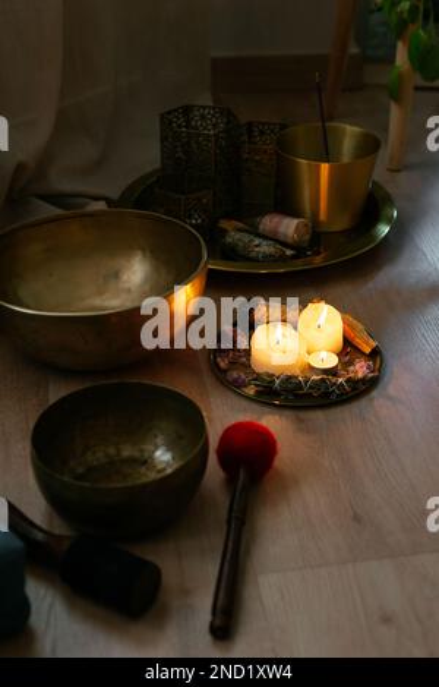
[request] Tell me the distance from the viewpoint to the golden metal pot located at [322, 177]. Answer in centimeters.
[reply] 187 cm.
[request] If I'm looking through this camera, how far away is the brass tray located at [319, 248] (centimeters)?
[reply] 186 cm.
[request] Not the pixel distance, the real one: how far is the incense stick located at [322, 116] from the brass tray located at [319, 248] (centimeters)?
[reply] 18 cm.
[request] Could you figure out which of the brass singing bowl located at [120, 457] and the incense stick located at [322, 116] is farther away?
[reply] The incense stick.
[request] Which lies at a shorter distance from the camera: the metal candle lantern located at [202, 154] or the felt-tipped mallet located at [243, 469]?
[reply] The felt-tipped mallet.
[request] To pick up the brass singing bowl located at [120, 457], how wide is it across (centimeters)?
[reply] 18 cm.
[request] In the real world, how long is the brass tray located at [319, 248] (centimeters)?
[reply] 35 cm.
